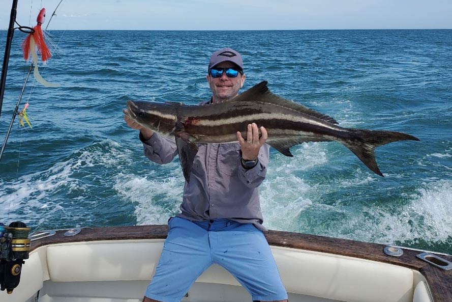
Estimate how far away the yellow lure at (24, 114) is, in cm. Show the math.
Opposite edges: (27, 102), (30, 128)
True size ≈ 24.6 cm
Size in pixels = √((30 − 27)² + (128 − 102)²) = 26 px
Focal length ≈ 390 px
Distance = focal length × true size ÷ size in pixels = 390 × 24.6 ÷ 26 = 369.0 cm
